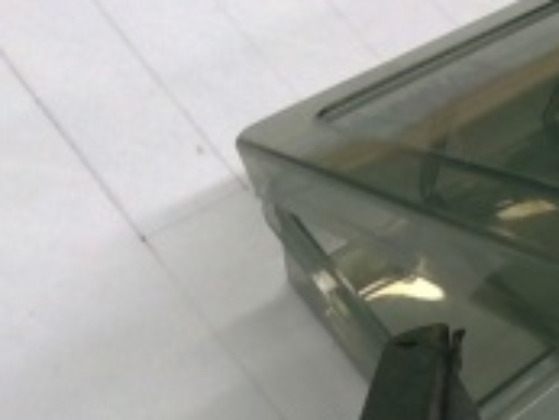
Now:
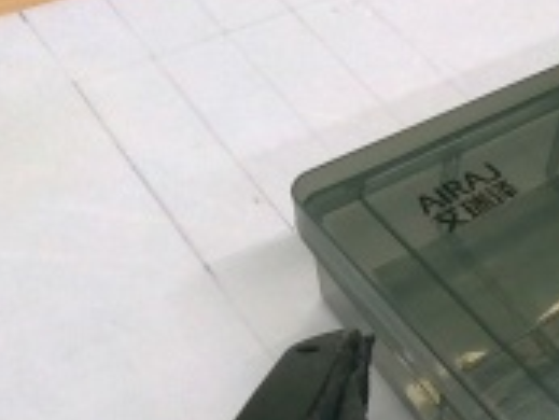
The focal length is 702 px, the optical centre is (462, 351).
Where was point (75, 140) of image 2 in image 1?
out of view
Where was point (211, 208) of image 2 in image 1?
[143, 159]
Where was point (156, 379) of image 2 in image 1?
[93, 387]
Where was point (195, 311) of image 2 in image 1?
[134, 297]
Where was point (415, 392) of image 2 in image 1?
hidden
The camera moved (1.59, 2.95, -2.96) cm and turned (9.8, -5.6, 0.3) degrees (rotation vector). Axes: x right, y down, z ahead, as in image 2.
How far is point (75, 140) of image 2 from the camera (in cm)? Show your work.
Match in image 1: out of view, so can't triangulate
Estimated depth ≈ 24.3 cm
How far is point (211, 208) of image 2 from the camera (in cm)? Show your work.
Match in image 1: (143, 159)
Lens distortion: small
Corrected for the turn = (143, 159) rotated by (-9.8, 5.6, -0.3) degrees = (230, 290)
Shift in y = 290 − 208 = 82 px
Pixels from centre = 290 − 351 = -61 px
Depth = (focal length × move down − pixels from centre × move ahead) ÷ shift = (702 × 2.95 − (-61) × (-2.96)) ÷ 82 = (2070.9 − 180.56) ÷ 82 = 1890.34 ÷ 82 = 23.1 cm
